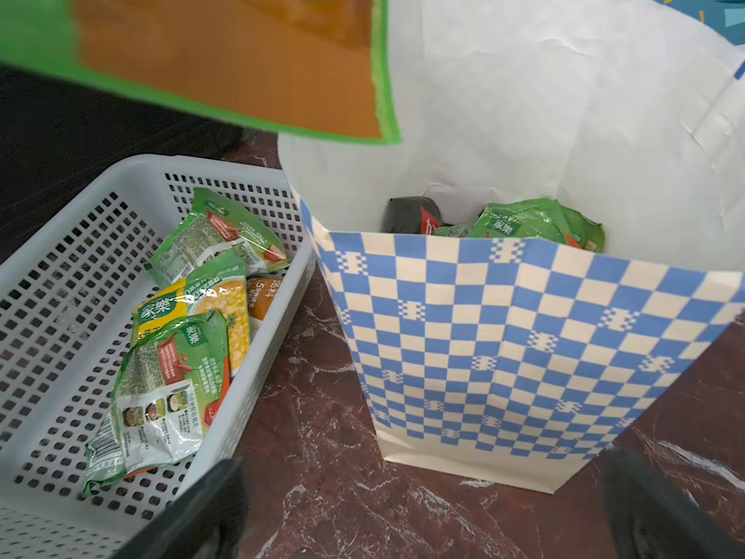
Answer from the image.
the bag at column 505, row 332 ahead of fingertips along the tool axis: 7.4 centimetres
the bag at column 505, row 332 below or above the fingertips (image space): above
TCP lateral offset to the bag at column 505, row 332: 3.5 centimetres to the right
